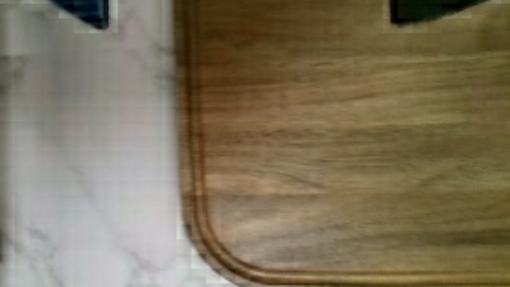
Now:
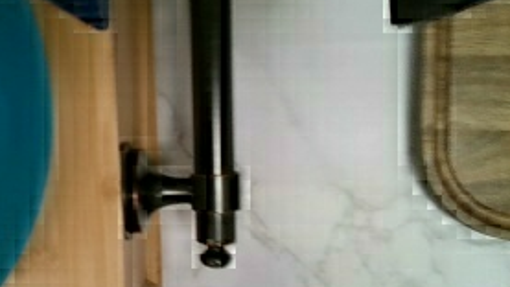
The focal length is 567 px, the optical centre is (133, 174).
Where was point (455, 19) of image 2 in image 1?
[204, 103]
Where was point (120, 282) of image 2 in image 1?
out of view
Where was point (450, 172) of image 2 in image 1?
[210, 232]
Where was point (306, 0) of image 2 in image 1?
[90, 89]
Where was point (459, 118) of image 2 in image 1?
[213, 185]
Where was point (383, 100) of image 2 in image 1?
[158, 171]
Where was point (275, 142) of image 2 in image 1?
[70, 211]
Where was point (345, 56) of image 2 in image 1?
[124, 134]
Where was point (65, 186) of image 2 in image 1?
out of view
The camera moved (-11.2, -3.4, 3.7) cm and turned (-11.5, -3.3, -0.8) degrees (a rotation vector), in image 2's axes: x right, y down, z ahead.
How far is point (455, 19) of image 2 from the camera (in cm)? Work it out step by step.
In image 1: (204, 103)
Lens distortion: small
Without the rotation = (204, 103) rotated by (11.5, 3.3, 0.8) degrees = (244, -17)
Shift in x = 244 - 455 = -211 px
Pixels from centre = 244 - 133 = 111 px
Depth = (focal length * move right - pixels from centre * move ahead) / shift = (567 * (-11.2) - 111 * 3.7) / (-211) = (-6350.4 - 410.7) / (-211) = -6761.1 / (-211) = 32.0 cm
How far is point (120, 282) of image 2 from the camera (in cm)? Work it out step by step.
In image 1: out of view, so can't triangulate
Depth by eye ≈ 25.7 cm
